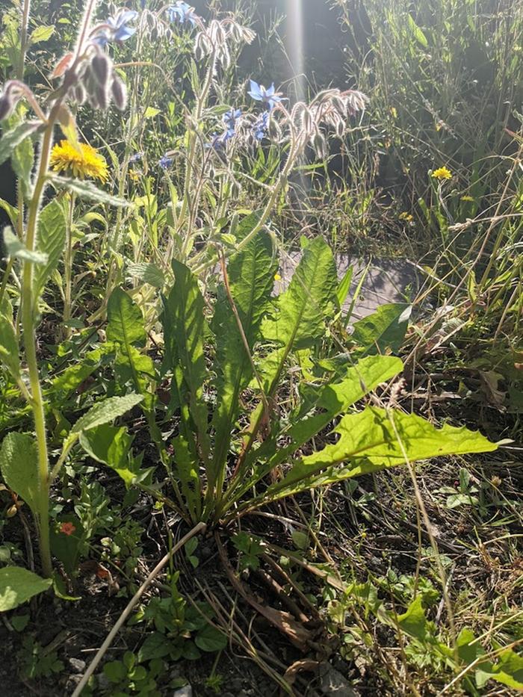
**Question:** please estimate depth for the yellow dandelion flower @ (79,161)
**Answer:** 33.3 in.

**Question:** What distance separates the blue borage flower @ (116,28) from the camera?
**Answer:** 22.3 in.

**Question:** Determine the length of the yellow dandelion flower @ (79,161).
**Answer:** 2.2 in.

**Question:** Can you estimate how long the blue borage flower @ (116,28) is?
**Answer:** 1.2 in.

